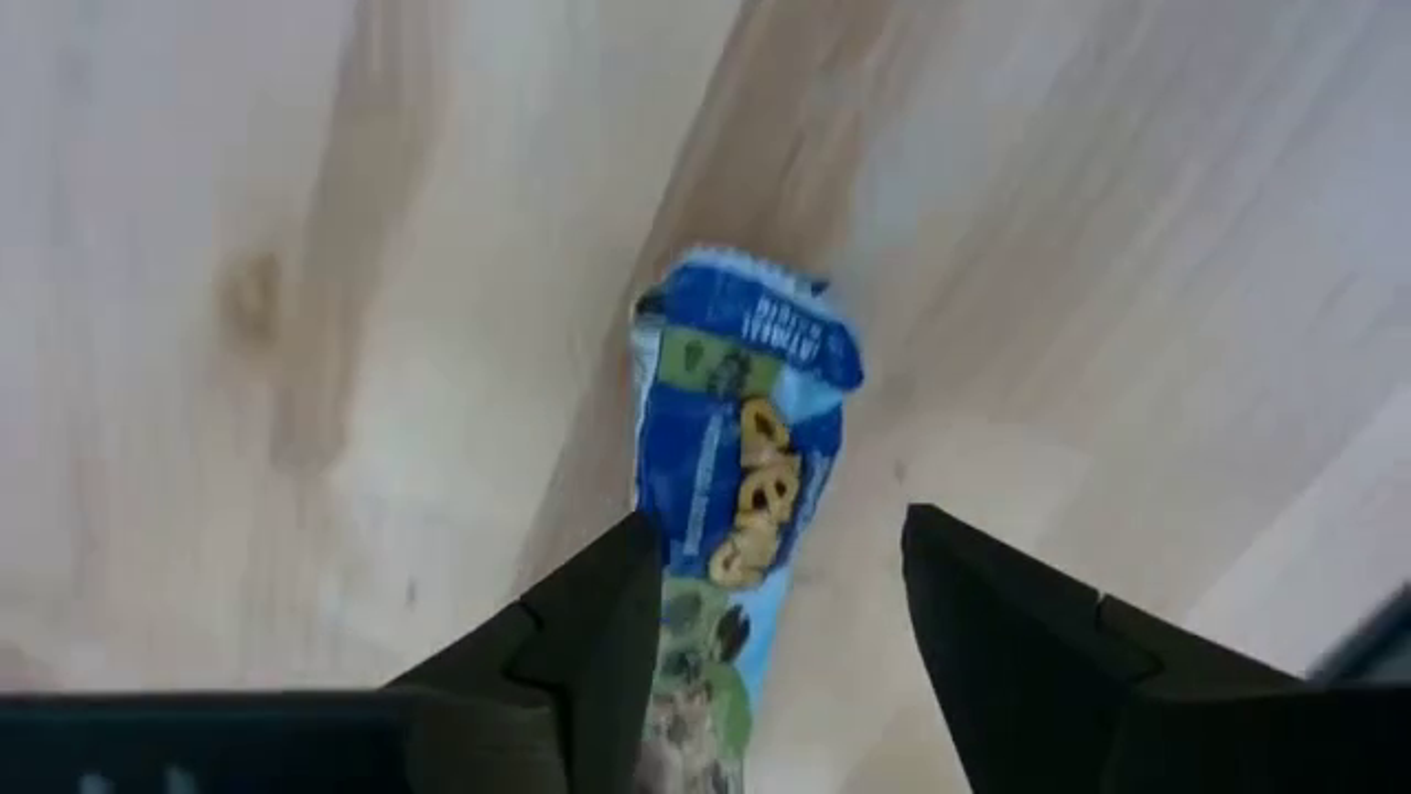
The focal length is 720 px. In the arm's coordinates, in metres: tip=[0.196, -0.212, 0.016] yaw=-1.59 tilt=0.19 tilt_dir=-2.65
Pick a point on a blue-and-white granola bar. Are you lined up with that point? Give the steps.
Blue-and-white granola bar: pixel (746, 453)
Going straight down, the gripper lands at: (777, 528)
Error right in the image ≈ -0.005 m
Error up in the image ≈ 0.013 m
Image right, in the arm's axes = (cos(yaw), sin(yaw)) = (cos(-1.59), sin(-1.59)) = (-0.019, -1.000)
Image up, in the arm's axes = (-sin(yaw), cos(yaw)) = (1.000, -0.019)
Move = error right × image right + error up × image up = -0.005 × (-0.019, -1.000) + 0.013 × (1.000, -0.019) = (0.013, 0.005) m
Target = tip + move = (0.196, -0.212) + (0.013, 0.005) = (0.209, -0.207) m
Distance to move = √(0.013² + 0.005²) = 0.014 m
Lined up (within 0.02 m)? 0.014 < 0.02, so yes
